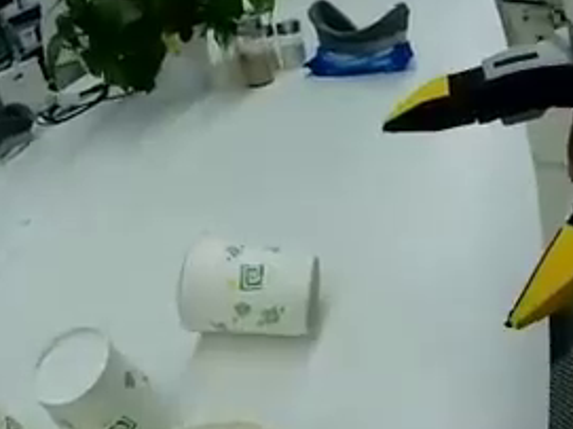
Query: Checking: how far is pixel (239, 123) from my camera right now in cm?
Result: 64.2 cm
Query: Checking: how far is pixel (519, 151) from my camera right now in cm?
Result: 45.0 cm
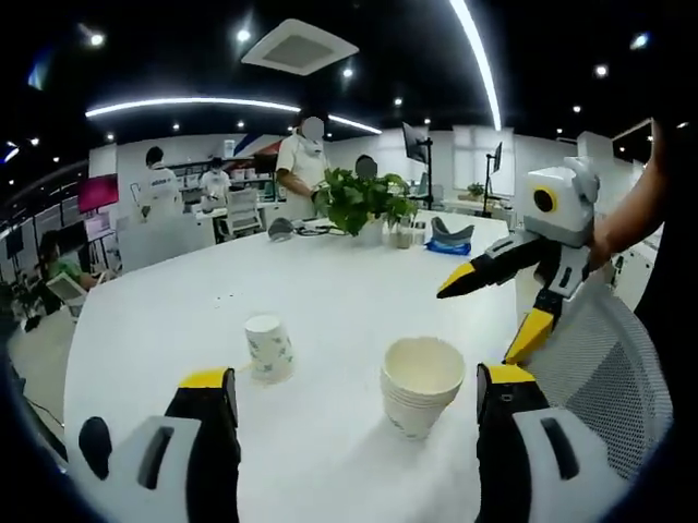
Query: Checking: how far is pixel (298, 338) from my camera right now in cm?
Result: 37.5 cm
Query: Checking: how far is pixel (317, 226) from my camera right now in cm?
Result: 127.2 cm
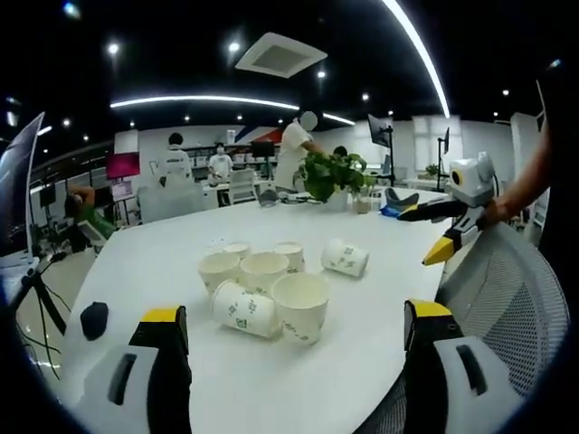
Query: Checking: how far is pixel (264, 320) from my camera right now in cm?
Result: 21.5 cm
Query: Checking: how far is pixel (207, 97) from my camera right now in cm?
Result: 309.0 cm
